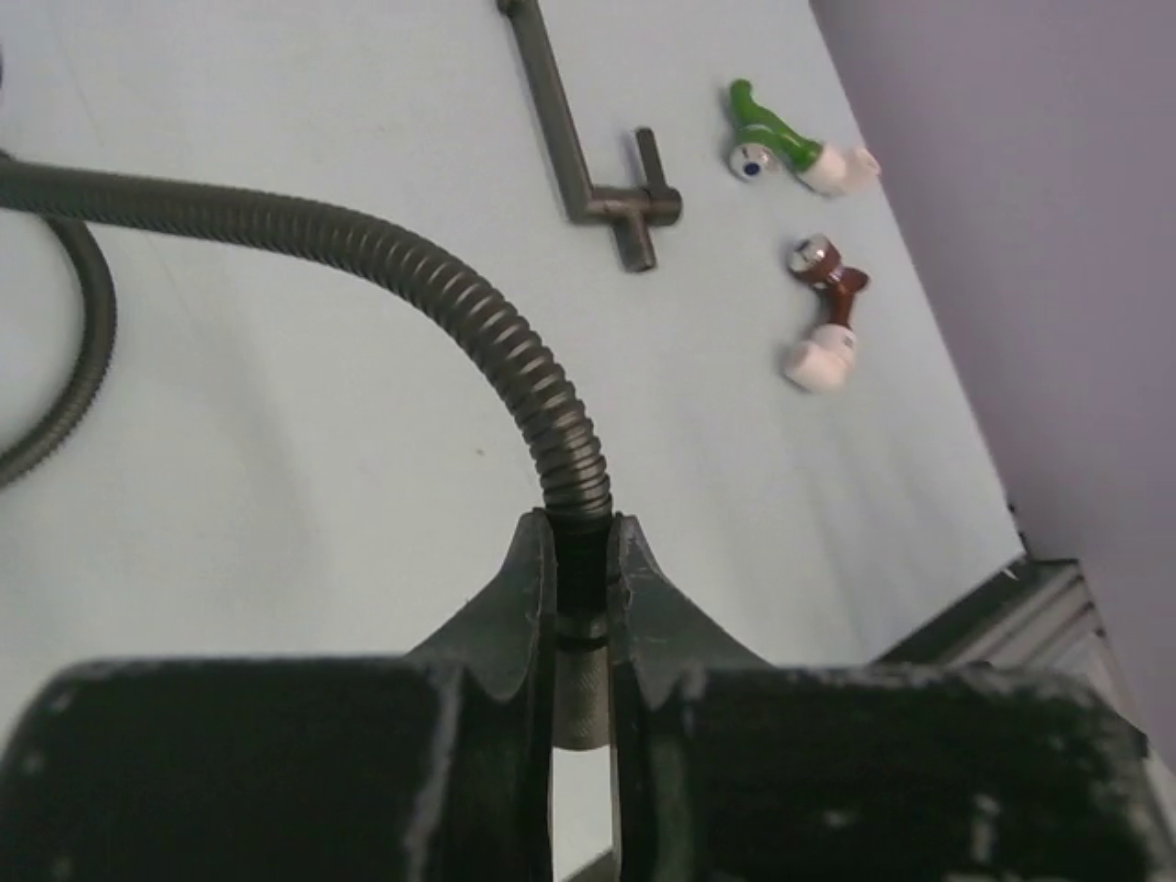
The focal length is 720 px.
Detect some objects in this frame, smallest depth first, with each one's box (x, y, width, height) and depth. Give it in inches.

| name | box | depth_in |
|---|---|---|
| brown and white figurine | [785, 233, 84, 160] | 22.4 |
| green and white figurine | [729, 79, 151, 118] | 23.8 |

